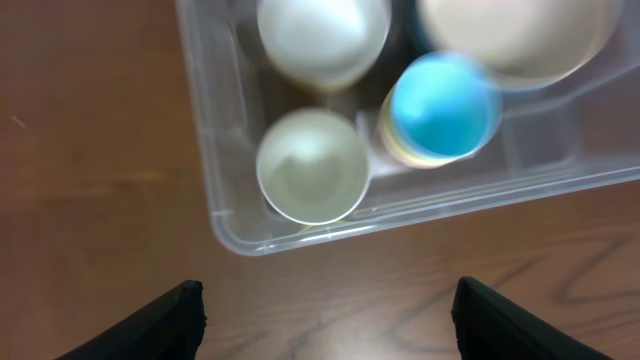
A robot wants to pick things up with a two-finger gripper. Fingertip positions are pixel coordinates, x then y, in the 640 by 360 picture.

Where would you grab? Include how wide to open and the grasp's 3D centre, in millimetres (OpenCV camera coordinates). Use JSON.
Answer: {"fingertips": [[253, 162], [373, 179]], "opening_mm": 90, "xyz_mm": [-6, -7, 243]}

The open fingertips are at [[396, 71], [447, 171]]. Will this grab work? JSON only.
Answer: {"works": true}

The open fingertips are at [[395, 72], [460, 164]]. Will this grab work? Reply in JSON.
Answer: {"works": true}

